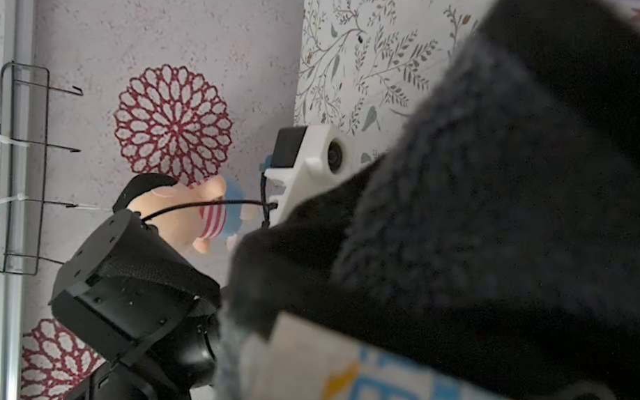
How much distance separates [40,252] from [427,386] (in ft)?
2.27

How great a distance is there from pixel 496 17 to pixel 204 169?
0.70 meters

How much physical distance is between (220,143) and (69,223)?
0.796 ft

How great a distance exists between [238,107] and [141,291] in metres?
0.52

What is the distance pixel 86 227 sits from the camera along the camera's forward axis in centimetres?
65.8

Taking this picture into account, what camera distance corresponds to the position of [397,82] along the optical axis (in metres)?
0.47

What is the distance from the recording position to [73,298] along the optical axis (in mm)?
253

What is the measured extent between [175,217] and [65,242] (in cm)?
17.8

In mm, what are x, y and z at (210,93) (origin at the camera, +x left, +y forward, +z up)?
(167, 731, 148)

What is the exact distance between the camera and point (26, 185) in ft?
1.99

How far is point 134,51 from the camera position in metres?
0.68

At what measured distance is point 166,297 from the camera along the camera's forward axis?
0.27 metres

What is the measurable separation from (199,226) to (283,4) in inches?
14.37

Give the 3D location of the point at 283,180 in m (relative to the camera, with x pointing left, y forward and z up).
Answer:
(0.023, 0.295, 0.010)

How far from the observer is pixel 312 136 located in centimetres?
29.3

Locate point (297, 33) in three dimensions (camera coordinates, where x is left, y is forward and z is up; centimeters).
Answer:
(3.8, 78.8, 24.6)

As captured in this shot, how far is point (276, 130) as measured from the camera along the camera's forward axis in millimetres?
777

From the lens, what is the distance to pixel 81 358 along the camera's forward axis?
0.66 meters
